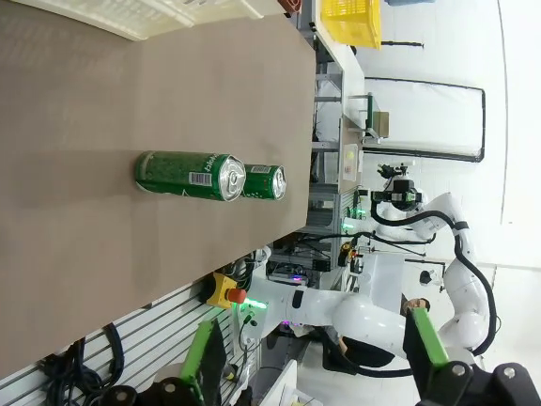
Is the can seen at x=207, y=176's width bigger than 20 millimeters?
=> Yes.
So which is further, the yellow basket seen at x=351, y=21 or the can seen at x=207, y=176?
=> The yellow basket.
How much is the distance from the yellow basket seen at x=351, y=21 to the can seen at x=207, y=176?
=> 1049 millimeters.
